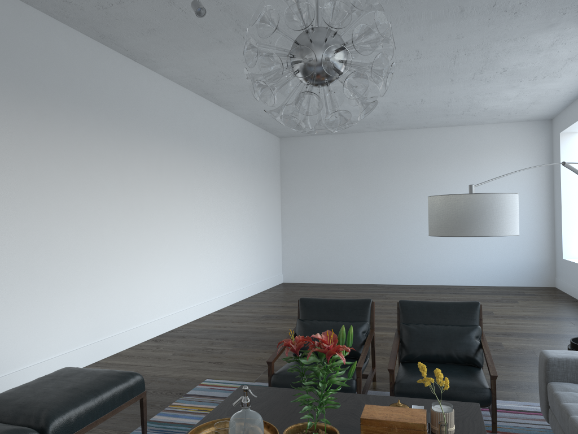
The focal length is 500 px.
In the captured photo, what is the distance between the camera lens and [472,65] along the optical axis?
615 cm

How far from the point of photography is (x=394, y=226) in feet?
34.4

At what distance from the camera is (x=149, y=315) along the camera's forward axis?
5.92 metres

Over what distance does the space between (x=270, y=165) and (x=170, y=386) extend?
22.5 feet

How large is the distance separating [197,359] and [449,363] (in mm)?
2489

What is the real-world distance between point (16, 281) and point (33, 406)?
6.15 ft

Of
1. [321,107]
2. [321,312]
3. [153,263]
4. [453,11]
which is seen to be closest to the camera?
[321,107]

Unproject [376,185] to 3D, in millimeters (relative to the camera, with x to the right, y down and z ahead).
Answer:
(1856, -662, 10584)

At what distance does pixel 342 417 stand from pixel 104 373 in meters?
1.46

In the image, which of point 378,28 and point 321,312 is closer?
point 378,28

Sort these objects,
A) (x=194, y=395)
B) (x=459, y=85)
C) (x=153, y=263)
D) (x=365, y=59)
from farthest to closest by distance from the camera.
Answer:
(x=459, y=85), (x=153, y=263), (x=194, y=395), (x=365, y=59)

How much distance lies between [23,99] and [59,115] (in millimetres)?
415

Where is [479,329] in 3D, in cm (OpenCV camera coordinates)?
(143, 84, 376)

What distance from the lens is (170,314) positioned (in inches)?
252

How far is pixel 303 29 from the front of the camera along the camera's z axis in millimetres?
1565

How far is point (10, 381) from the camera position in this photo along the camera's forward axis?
3954 millimetres

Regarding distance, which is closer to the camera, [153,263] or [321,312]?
[321,312]

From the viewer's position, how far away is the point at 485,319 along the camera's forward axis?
265 inches

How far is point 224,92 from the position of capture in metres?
7.18

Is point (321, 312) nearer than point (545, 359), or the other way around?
point (545, 359)

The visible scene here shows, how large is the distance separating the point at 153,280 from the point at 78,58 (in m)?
2.61

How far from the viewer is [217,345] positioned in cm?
554

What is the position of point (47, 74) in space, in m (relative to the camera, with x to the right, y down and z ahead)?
(-2.13, -1.26, 4.43)
